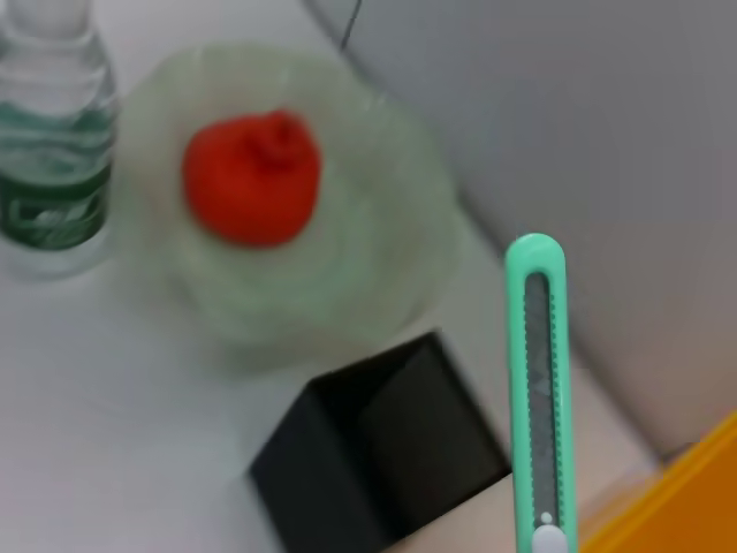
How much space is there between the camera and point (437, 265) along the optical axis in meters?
0.429

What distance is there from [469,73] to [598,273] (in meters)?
0.165

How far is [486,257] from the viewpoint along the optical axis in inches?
20.25

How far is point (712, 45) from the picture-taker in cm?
36.6

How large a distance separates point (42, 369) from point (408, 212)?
0.776 feet

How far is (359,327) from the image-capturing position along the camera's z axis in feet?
1.393

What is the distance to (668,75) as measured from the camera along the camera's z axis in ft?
1.275

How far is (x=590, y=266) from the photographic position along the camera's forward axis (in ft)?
1.552

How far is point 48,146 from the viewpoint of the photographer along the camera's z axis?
1.003ft

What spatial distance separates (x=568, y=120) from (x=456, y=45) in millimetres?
102

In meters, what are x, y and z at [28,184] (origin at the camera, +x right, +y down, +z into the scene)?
(-0.159, -0.043, 0.321)

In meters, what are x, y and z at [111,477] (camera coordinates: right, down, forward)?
(-0.129, 0.097, 0.342)

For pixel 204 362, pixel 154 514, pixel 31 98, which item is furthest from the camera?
pixel 204 362

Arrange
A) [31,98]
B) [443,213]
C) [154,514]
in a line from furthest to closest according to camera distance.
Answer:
[443,213] > [154,514] > [31,98]

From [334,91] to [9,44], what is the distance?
0.781ft

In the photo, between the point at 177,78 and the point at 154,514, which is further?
the point at 177,78

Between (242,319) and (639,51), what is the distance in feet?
0.898

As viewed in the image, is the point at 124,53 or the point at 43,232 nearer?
the point at 43,232

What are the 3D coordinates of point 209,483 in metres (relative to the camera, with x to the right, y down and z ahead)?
(-0.085, 0.104, 0.358)

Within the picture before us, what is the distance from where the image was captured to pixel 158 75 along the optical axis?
0.414 meters

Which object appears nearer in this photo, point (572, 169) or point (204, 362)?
point (204, 362)

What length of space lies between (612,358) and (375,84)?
28.1 centimetres

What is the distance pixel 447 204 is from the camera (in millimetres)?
452
